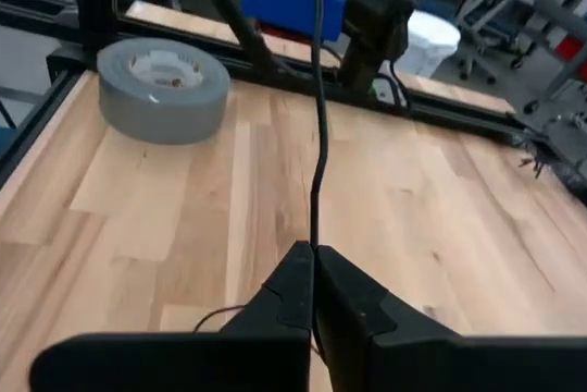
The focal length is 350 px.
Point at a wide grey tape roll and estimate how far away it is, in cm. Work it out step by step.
Pixel: (182, 118)
Edge pixels: (100, 90), (227, 90)
Size in pixels = 227 - 100 = 127 px
Physical size: about 12.4 cm
Distance = focal length * physical size / size in pixels = 350 * 12.4 / 127 = 34.2 cm
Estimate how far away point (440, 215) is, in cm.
41.2
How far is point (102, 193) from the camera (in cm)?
30.1
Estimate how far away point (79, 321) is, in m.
0.23
